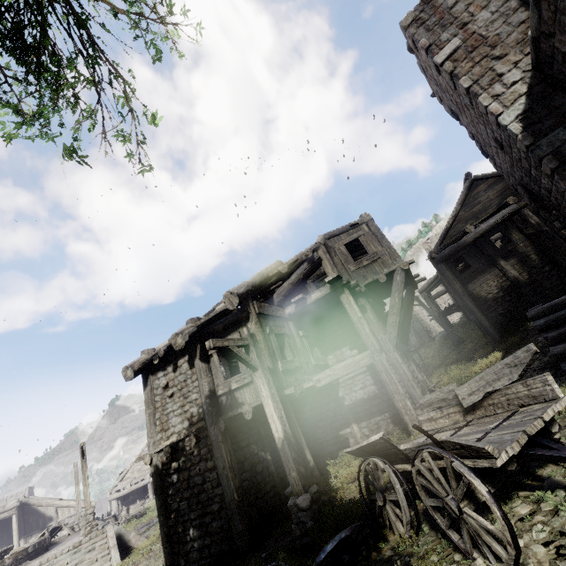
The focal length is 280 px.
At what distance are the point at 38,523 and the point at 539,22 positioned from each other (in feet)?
149

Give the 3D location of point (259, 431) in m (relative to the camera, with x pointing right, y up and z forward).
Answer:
(-0.80, -5.04, 9.63)

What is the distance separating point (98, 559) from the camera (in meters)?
14.2

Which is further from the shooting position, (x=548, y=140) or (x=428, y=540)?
(x=548, y=140)

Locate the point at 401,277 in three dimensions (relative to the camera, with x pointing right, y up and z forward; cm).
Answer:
(477, 23, 1143)

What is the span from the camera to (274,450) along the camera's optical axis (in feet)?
45.1

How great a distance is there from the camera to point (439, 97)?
11969 mm

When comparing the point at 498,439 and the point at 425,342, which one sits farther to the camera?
the point at 425,342

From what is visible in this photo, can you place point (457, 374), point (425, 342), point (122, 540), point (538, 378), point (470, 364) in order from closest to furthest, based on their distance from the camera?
point (538, 378), point (457, 374), point (470, 364), point (122, 540), point (425, 342)

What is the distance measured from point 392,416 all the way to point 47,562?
18.1 meters

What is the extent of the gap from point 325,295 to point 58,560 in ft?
60.9

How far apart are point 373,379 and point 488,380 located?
703cm

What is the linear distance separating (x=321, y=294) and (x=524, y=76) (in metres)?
8.07

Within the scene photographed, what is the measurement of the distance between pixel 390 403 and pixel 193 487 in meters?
7.20

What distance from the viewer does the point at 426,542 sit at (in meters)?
3.86

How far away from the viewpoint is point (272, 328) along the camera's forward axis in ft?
30.9

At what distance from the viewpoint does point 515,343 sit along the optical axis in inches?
464

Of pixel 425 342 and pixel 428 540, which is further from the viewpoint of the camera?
pixel 425 342

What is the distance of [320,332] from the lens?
12.5m

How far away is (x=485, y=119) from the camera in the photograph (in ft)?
28.7

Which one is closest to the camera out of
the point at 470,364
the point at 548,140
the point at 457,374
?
the point at 548,140

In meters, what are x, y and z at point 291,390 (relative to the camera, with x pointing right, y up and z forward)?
(0.23, -2.95, 7.77)

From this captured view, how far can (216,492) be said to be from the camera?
7.83 m
